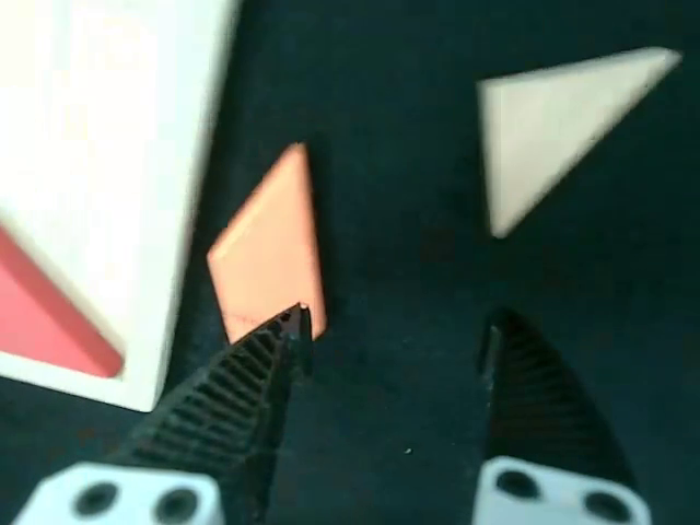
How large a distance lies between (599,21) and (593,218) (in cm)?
4.3

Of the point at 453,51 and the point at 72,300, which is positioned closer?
the point at 453,51

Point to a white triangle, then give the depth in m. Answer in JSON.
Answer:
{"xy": [558, 121], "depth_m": 0.102}

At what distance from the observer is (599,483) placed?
0.075m

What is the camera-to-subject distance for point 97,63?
0.105 meters

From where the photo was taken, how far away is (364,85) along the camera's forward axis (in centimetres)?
10.6

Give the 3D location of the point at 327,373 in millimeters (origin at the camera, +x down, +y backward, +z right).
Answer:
(34, -144, -5)

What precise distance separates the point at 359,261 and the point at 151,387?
6.9 centimetres

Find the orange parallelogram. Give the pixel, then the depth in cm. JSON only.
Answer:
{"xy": [268, 257], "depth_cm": 11.8}

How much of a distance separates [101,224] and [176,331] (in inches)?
1.40

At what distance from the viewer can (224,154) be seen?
0.115 m

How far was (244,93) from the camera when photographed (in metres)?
0.108

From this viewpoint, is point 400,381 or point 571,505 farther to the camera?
point 400,381

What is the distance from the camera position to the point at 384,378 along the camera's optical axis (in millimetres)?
144

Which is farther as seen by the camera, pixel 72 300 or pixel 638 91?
pixel 72 300

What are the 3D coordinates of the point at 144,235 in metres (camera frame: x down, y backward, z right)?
(-0.005, -0.121, -0.048)

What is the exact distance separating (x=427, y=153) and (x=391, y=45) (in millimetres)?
24

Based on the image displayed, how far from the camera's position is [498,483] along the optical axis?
76 mm

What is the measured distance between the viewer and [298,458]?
0.161 meters
